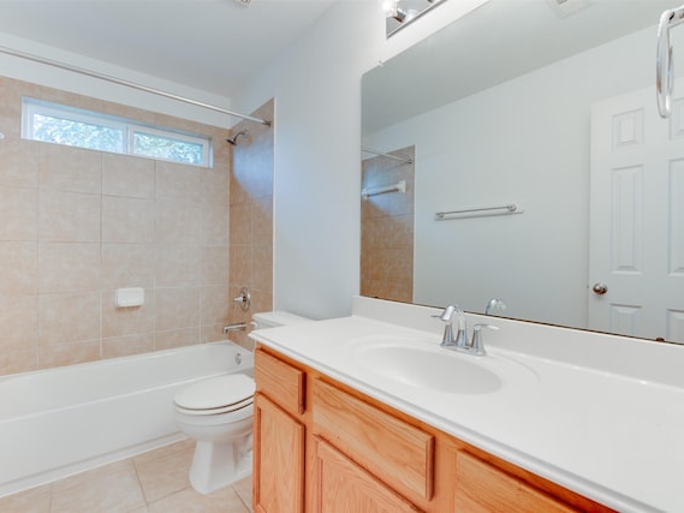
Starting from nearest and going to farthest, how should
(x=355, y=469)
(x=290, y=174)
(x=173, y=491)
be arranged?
(x=355, y=469) → (x=173, y=491) → (x=290, y=174)

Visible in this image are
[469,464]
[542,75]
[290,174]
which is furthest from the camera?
[290,174]

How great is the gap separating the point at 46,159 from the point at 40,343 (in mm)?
1197

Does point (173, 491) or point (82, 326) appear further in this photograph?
point (82, 326)

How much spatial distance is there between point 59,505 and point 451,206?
2.20 metres

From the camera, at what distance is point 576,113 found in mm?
952

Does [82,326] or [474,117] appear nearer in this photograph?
[474,117]

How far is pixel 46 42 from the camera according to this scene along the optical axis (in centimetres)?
208

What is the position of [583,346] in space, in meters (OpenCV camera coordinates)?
(0.64, 0.24, 0.88)

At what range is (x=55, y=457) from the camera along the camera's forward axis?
1.65 metres

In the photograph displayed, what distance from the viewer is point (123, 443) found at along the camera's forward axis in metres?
1.84

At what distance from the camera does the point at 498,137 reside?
113 centimetres

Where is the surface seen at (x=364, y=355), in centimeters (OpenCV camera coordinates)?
(8, 33, 110)

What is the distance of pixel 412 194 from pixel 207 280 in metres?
2.06

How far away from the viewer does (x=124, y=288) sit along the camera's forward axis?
95.0 inches

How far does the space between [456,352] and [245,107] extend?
247 cm

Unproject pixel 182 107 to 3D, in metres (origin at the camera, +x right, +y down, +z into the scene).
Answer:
(-1.29, -1.20, 2.64)

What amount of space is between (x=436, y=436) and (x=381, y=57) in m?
1.52

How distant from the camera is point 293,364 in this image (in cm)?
107

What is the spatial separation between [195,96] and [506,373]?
2968mm

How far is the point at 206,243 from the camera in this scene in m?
2.80

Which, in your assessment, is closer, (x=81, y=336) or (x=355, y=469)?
(x=355, y=469)

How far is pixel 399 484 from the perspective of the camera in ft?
2.36
